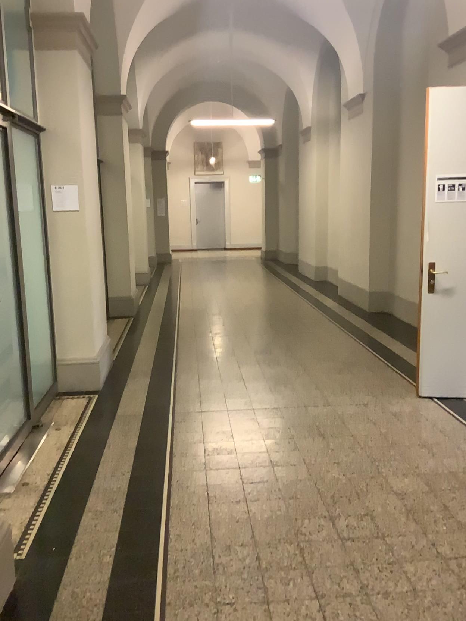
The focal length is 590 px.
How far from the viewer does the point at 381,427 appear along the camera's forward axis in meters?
4.11

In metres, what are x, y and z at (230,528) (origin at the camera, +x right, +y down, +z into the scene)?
(-0.01, 1.06, 2.90)

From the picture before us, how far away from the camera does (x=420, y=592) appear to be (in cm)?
240

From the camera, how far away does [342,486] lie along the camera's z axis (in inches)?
129

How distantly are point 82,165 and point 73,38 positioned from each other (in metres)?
0.97

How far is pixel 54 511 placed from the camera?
10.1 ft

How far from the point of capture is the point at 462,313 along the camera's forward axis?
459 centimetres

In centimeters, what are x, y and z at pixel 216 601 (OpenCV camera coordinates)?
(-7, 115, 237)

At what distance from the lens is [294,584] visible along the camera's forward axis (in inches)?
96.9

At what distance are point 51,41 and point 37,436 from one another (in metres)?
3.02

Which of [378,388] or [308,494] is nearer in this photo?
[308,494]

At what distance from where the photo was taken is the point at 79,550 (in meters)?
2.72

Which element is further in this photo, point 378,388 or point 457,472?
point 378,388

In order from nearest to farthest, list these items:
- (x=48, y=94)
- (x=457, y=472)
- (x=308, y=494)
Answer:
1. (x=308, y=494)
2. (x=457, y=472)
3. (x=48, y=94)

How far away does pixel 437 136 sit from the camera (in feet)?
14.6

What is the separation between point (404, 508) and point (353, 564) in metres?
0.58

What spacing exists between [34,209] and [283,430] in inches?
105

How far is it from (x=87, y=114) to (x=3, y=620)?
3781mm

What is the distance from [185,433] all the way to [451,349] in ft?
7.13

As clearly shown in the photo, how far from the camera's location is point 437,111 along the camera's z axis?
4406mm

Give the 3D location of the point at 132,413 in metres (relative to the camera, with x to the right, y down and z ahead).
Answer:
(-0.76, 0.78, 4.53)

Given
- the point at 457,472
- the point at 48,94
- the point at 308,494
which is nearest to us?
the point at 308,494
